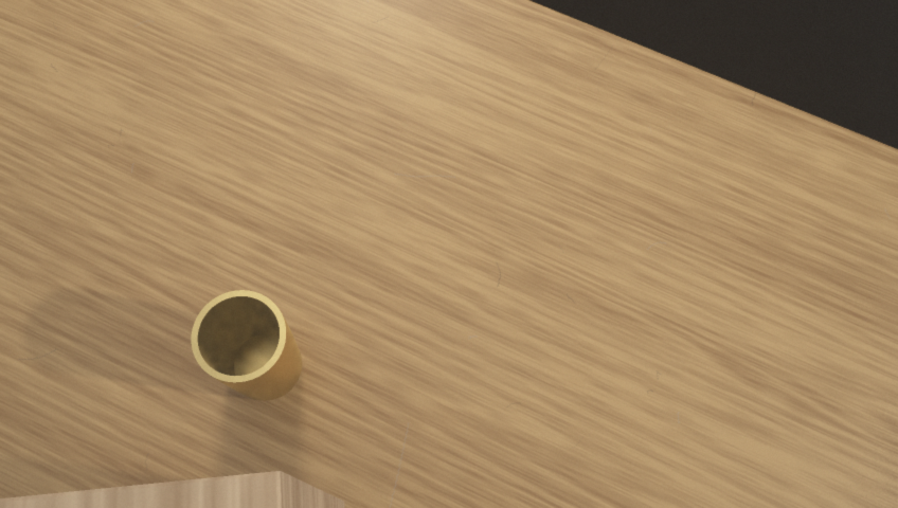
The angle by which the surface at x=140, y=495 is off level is 0°.
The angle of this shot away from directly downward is 19°.
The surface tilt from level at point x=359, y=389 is 0°.
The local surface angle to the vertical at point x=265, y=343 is 90°.
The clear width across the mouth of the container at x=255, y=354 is 2.8cm.
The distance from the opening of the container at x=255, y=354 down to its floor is 4.9cm.
